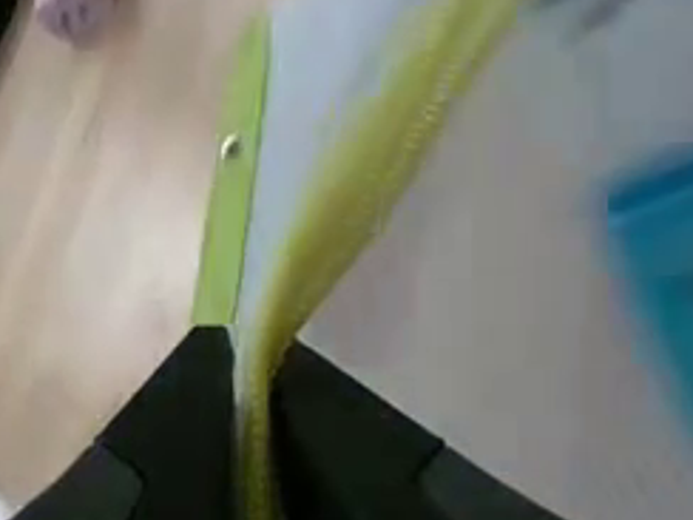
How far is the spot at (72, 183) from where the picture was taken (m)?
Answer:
0.418m.
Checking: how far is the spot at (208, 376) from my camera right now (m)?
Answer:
Approximately 0.088m.
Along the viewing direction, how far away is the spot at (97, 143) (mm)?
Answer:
It's 420mm away.
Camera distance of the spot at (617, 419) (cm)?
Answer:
That's 24.6cm.
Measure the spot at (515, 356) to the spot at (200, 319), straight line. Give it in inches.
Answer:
Around 4.7in, point to point.
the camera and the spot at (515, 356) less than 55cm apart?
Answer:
yes
